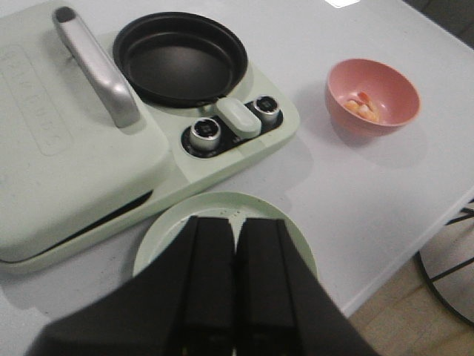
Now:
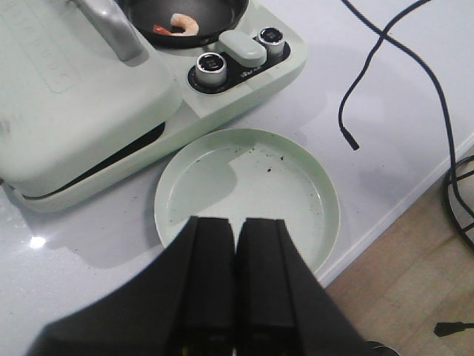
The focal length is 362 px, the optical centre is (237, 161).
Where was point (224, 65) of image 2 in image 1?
[218, 132]
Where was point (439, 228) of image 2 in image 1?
[409, 276]
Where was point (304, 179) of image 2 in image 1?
hidden
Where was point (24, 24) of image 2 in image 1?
[21, 76]
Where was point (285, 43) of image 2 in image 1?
[279, 111]
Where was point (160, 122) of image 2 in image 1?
[149, 190]
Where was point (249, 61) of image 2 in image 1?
[244, 132]
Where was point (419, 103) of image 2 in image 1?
[400, 176]
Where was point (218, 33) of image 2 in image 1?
[215, 98]
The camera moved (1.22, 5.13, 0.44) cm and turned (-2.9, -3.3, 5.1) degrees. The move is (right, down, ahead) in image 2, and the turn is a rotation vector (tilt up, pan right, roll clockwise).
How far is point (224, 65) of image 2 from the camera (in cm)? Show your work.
Same point in image 1: (218, 132)
Lens distortion: small
With the camera's turn undone = (218, 132) rotated by (2.9, 3.3, -5.1) degrees = (235, 114)
Parallax in y = 114 − 65 = 49 px
Pixels from centre = 114 − 161 = -47 px
Depth = (focal length × move down − pixels from centre × move ahead) ÷ parallax = (362 × 5.13 − (-47) × 0.44) ÷ 49 = (1857.06 − (-20.68)) ÷ 49 = 1877.74 ÷ 49 = 38.3 cm
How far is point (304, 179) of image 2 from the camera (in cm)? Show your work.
Same point in image 1: hidden, so can't triangulate
Depth by eye ≈ 40.3 cm
